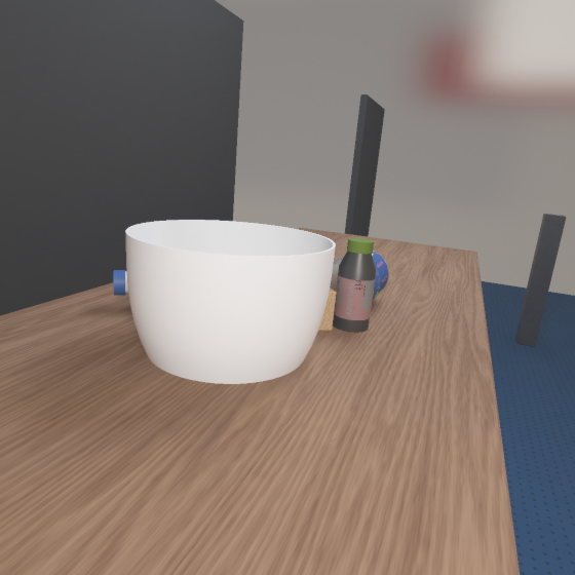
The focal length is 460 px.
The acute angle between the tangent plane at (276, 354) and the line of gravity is 16°.
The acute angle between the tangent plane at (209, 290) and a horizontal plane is 89°.
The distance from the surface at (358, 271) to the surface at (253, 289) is 20.2 centimetres.
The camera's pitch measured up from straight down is 75°.
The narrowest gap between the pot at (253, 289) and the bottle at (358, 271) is 5.1 centimetres.
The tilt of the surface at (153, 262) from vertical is 0°.
